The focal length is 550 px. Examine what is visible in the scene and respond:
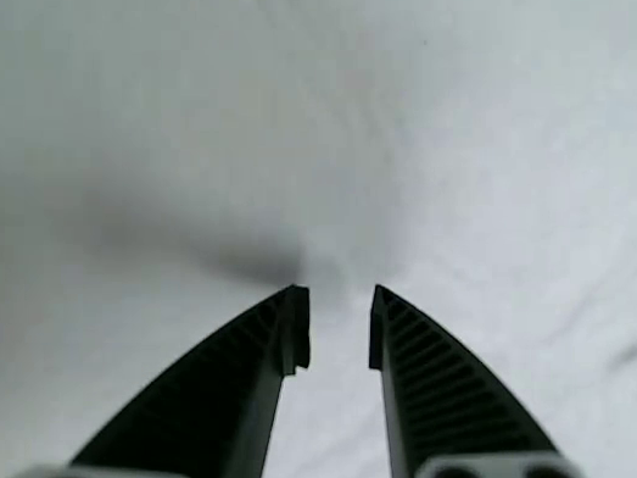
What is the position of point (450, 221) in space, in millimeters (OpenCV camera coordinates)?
(34, -5, 141)

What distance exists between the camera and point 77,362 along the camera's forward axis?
5.90 inches

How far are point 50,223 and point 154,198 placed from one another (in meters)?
0.027

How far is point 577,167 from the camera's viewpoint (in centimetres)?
14.3

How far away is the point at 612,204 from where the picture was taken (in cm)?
14.5

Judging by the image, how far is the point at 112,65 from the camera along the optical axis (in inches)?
5.31

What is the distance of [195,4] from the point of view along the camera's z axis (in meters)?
0.132

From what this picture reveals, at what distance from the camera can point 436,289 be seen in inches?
5.61

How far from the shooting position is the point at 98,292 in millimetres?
146

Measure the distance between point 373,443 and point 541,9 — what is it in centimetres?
12.4

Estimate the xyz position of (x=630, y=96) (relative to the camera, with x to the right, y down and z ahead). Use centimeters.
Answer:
(8.3, -3.8, 14.3)

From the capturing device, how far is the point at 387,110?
0.450ft

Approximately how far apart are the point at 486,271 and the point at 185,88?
9.0cm

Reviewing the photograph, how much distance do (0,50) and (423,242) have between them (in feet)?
0.369

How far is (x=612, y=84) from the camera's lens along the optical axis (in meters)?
0.142

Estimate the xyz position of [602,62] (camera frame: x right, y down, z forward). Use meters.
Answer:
(0.075, -0.046, 0.141)

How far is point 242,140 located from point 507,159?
0.068 meters

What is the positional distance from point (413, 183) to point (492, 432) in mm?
69
